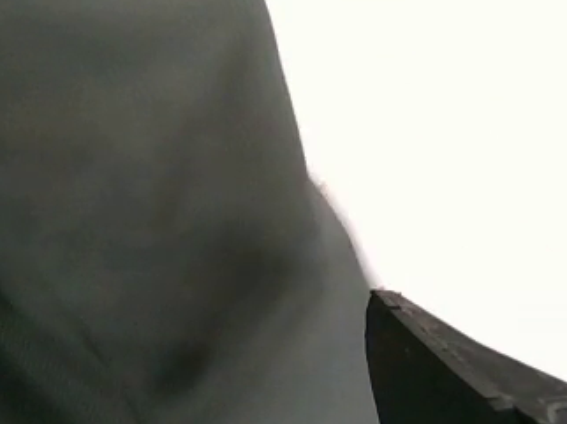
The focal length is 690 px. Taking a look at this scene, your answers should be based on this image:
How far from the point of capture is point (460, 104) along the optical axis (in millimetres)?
209

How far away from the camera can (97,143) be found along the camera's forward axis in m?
0.136

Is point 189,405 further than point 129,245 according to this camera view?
Yes

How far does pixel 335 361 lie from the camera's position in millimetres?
188

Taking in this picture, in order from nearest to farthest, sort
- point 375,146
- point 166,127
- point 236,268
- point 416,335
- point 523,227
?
point 416,335, point 166,127, point 236,268, point 375,146, point 523,227

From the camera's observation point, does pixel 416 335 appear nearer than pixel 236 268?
Yes

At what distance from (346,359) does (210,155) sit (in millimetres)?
72

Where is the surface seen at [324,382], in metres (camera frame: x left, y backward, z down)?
(-0.011, -0.188, 0.046)

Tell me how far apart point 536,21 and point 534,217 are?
0.069m

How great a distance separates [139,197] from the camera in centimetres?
14.7

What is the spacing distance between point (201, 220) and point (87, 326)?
36 millimetres

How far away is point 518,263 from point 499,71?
0.075 m

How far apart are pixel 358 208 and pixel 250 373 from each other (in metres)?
0.056

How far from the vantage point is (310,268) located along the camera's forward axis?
0.176 m

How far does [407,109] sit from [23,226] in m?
0.110

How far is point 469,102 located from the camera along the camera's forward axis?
0.210 metres

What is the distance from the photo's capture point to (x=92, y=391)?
0.159 metres

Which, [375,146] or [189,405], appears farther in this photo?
[375,146]

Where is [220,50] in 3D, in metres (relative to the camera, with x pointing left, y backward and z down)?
(0.013, -0.145, -0.034)

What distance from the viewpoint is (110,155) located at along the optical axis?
0.455 ft

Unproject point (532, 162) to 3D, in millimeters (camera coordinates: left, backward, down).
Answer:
(-81, -238, -16)

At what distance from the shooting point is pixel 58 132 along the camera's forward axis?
5.17 inches

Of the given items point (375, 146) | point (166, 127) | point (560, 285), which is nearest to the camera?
point (166, 127)
